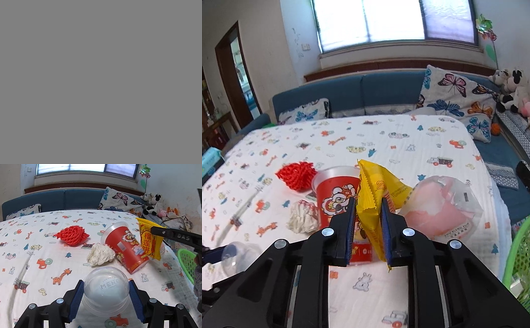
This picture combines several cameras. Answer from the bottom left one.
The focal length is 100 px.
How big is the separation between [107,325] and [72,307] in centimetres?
11.3

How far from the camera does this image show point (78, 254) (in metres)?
0.26

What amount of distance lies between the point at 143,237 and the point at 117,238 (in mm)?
66

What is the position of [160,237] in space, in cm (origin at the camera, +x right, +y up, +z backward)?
(12.8, 2.2, -18.9)

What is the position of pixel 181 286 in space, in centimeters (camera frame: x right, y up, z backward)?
(24.4, -11.4, -20.8)

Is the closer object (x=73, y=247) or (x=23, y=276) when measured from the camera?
(x=23, y=276)

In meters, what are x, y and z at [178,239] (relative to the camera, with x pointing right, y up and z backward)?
(0.114, 0.014, -0.115)

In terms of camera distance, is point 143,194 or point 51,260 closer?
point 51,260

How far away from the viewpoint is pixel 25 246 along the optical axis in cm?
26.0

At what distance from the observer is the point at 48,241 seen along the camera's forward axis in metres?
0.29

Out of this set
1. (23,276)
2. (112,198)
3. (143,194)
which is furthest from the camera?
(143,194)

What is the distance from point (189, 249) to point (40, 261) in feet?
3.21

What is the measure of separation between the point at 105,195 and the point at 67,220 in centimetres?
89.7

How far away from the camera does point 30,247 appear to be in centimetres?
25.8

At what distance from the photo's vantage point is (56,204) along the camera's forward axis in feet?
3.60

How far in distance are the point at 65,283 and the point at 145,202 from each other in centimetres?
152.7

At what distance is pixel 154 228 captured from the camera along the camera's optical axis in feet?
0.60

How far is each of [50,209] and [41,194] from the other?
0.25 metres

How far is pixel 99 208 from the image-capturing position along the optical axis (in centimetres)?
117.8

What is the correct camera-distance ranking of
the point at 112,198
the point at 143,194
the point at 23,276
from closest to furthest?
the point at 23,276 < the point at 112,198 < the point at 143,194

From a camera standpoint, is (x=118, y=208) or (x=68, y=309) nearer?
(x=68, y=309)

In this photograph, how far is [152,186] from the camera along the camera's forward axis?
1272 millimetres

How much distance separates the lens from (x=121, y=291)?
0.314ft
